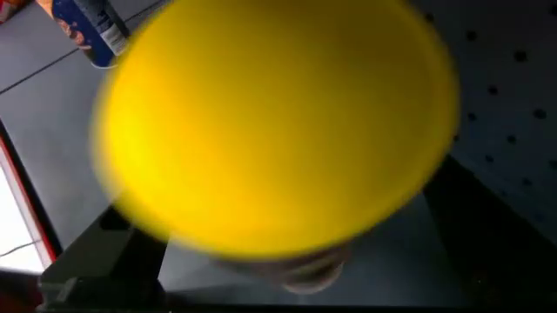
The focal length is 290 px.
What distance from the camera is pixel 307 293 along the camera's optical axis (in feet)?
0.700

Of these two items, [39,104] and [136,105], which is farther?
[39,104]

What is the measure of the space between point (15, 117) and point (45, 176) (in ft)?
0.373

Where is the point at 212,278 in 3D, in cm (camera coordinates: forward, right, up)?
(22.9, -5.1, -9.5)

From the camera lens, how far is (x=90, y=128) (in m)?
0.325

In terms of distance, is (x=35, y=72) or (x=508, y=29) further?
(x=35, y=72)

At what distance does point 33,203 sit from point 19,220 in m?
0.021

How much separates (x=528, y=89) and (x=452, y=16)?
0.054 metres

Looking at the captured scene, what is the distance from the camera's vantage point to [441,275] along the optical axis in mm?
209

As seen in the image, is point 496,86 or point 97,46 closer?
point 496,86

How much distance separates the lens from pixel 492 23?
0.140m

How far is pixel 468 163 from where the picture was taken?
0.208 metres

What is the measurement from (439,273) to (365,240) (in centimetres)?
5.5

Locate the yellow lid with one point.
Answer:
[278,122]

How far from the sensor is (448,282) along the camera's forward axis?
20.6cm

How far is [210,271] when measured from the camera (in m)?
0.232

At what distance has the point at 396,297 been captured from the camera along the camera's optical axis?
206 mm

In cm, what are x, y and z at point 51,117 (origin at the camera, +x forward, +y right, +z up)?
(34.1, -26.8, 5.1)
